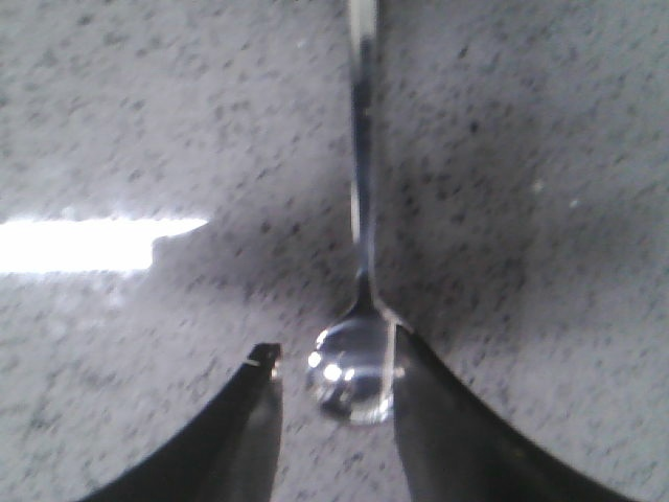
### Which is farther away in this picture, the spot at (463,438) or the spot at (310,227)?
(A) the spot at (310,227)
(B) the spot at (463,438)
(A)

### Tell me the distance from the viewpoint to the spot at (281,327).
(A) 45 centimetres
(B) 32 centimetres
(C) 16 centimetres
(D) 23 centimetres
(C)

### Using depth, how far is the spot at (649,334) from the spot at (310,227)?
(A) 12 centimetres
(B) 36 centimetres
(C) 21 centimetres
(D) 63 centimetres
(A)

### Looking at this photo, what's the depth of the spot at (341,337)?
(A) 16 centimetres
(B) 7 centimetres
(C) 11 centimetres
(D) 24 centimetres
(A)

